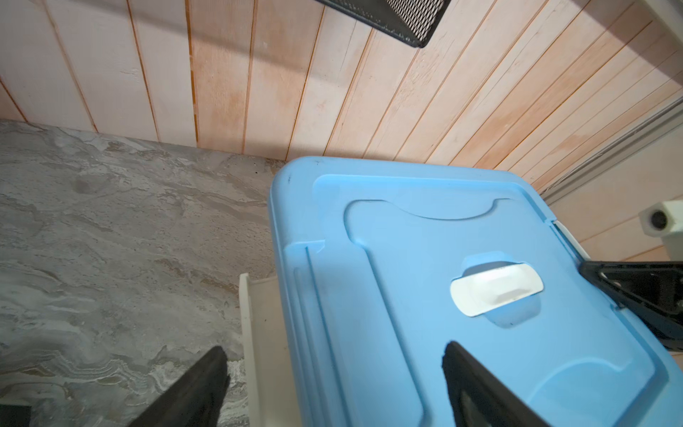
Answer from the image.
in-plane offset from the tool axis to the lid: Right by 3.7 cm / up by 0.4 cm
